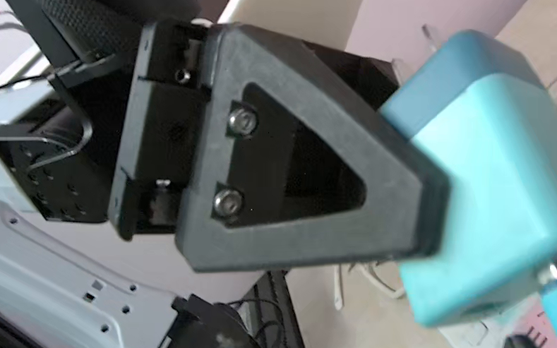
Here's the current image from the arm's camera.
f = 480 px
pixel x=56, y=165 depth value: 10.2 in
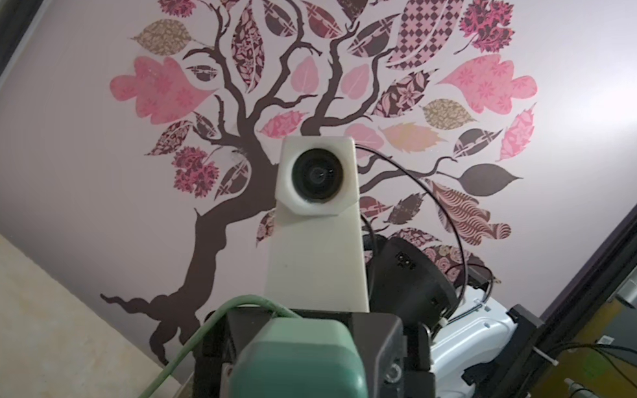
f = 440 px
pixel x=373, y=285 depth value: 10.5 in
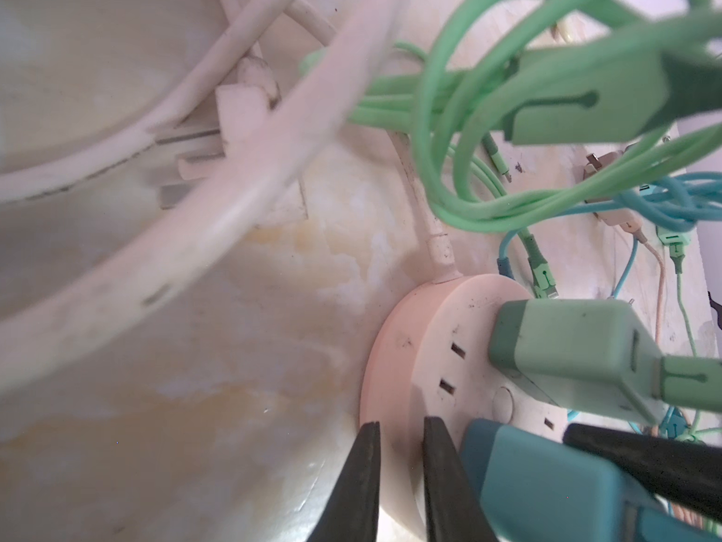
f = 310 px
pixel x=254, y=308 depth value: 4.1 in
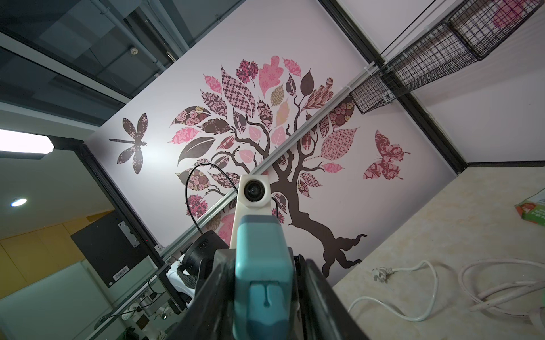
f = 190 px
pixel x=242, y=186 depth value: 7.9 in
